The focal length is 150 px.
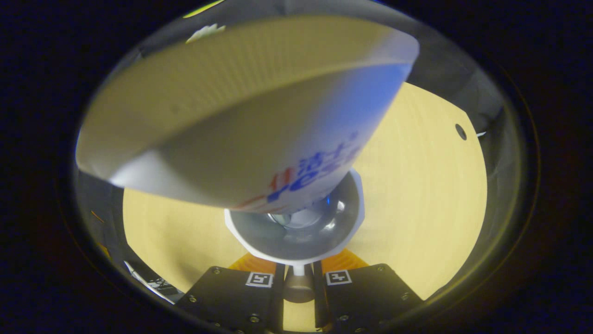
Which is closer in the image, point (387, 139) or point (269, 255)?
point (269, 255)

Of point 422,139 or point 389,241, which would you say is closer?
point 389,241

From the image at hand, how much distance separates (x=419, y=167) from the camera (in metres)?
0.19

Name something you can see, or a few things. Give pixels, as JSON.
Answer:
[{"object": "cup", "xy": [247, 148]}]

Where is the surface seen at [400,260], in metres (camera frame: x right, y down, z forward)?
(0.162, 0.158, 0.150)

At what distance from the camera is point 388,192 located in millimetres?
186

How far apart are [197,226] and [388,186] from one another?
12.25 inches

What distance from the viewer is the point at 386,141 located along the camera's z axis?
208 millimetres

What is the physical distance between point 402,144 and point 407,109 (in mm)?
109

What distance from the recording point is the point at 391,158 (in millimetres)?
199

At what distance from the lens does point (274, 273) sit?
0.232 feet

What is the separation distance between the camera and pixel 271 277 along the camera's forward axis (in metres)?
0.06

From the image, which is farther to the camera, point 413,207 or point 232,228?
point 413,207

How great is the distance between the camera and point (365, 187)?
192mm

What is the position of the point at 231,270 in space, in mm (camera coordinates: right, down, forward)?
(-40, 68, 64)

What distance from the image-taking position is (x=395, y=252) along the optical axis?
15.6 cm

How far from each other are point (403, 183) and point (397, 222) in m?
0.07

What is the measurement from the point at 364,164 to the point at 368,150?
2.6cm
